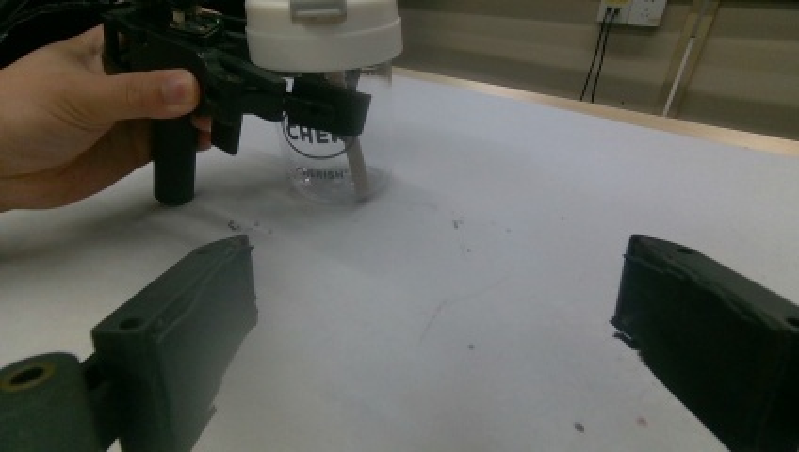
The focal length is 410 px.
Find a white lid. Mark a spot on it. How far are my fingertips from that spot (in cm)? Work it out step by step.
Where the fingertips would meet: at (431, 249), depth: about 11.2 cm
White lid: at (315, 40), depth: about 19.0 cm
Ahead = object depth - fingertip depth = 19.0 - 11.2 = 7.8 cm
Right of the fingertips: about -4.8 cm
Down from the fingertips: about -9.3 cm
Total distance = sqrt(ahead^2 + right^2 + down^2) = sqrt(7.8^2 + (-4.8)^2 + (-9.3)^2) = 13.1 cm
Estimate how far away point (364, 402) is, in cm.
14.8
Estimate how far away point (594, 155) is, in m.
0.309
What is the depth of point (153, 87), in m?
0.177
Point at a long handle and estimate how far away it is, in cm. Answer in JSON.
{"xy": [174, 130], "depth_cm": 22.9}
